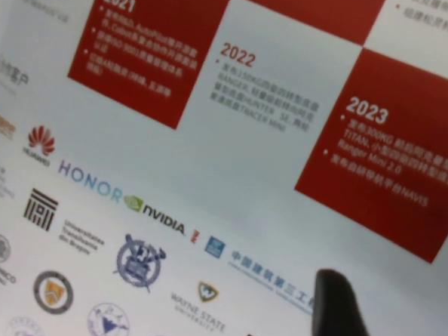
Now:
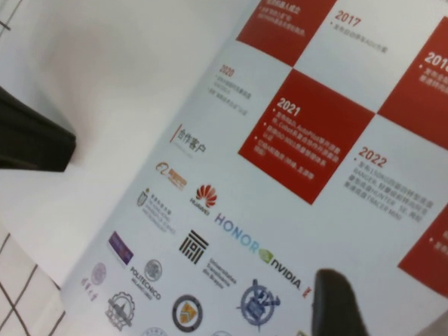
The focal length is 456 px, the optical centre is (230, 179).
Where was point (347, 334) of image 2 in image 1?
on the gripper
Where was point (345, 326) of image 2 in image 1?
on the gripper
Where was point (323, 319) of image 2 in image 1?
on the gripper
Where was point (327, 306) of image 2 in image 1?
on the gripper
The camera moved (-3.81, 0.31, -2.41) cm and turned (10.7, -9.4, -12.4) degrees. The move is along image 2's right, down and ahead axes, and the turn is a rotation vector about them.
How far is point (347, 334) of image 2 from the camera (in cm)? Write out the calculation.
Match in image 1: it moves with the camera, so can't triangulate
Depth by eye ≈ 8.6 cm
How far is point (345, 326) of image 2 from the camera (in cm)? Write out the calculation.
Match in image 1: it moves with the camera, so can't triangulate
Depth by eye ≈ 8.8 cm
